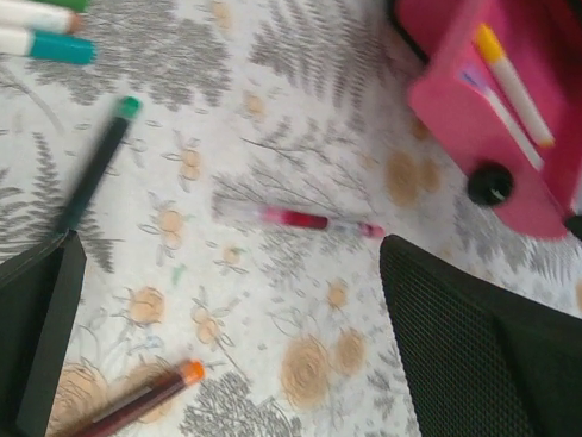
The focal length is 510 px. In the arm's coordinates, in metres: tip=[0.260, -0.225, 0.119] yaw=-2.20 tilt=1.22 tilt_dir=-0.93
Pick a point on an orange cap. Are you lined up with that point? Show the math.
Orange cap: pixel (193, 370)
Going straight down, the gripper lands at: (79, 260)
Error right in the picture ~ 0.060 m
Error up in the picture ~ -0.052 m
Picture right, in the arm's axes = (cos(yaw), sin(yaw)) = (cos(-2.20), sin(-2.20)) = (-0.589, -0.808)
Picture up, in the arm's axes = (-sin(yaw), cos(yaw)) = (0.808, -0.589)
Move = error right * picture right + error up * picture up = 0.060 * (-0.589, -0.808) + (-0.052) * (0.808, -0.589) = (-0.077, -0.018) m
Goal = tip + move = (0.260, -0.225) + (-0.077, -0.018) = (0.183, -0.243) m
Length of the move = sqrt((-0.077)**2 + (-0.018)**2) = 0.079 m
Lined up (within 0.02 m)? 0.079 >= 0.02, so no
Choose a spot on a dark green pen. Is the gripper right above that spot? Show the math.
Dark green pen: pixel (92, 164)
Going straight down, the gripper lands at: (79, 260)
Error right in the picture ~ 0.000 m
Error up in the picture ~ 0.043 m
Picture right, in the arm's axes = (cos(yaw), sin(yaw)) = (cos(-2.20), sin(-2.20)) = (-0.589, -0.808)
Picture up, in the arm's axes = (-sin(yaw), cos(yaw)) = (0.808, -0.589)
Move = error right * picture right + error up * picture up = 0.000 * (-0.589, -0.808) + 0.043 * (0.808, -0.589) = (0.035, -0.025) m
Goal = tip + move = (0.260, -0.225) + (0.035, -0.025) = (0.295, -0.250) m
Length of the move = sqrt(0.035**2 + (-0.025)**2) = 0.043 m
Lined up (within 0.02 m)? 0.043 >= 0.02, so no
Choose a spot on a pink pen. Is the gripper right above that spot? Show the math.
Pink pen: pixel (300, 220)
Going straight down, the gripper lands at: (79, 260)
Error right in the picture ~ 0.132 m
Error up in the picture ~ 0.029 m
Picture right, in the arm's axes = (cos(yaw), sin(yaw)) = (cos(-2.20), sin(-2.20)) = (-0.589, -0.808)
Picture up, in the arm's axes = (-sin(yaw), cos(yaw)) = (0.808, -0.589)
Move = error right * picture right + error up * picture up = 0.132 * (-0.589, -0.808) + 0.029 * (0.808, -0.589) = (-0.054, -0.124) m
Goal = tip + move = (0.260, -0.225) + (-0.054, -0.124) = (0.206, -0.349) m
Length of the move = sqrt((-0.054)**2 + (-0.124)**2) = 0.135 m
Lined up (within 0.02 m)? 0.135 >= 0.02, so no
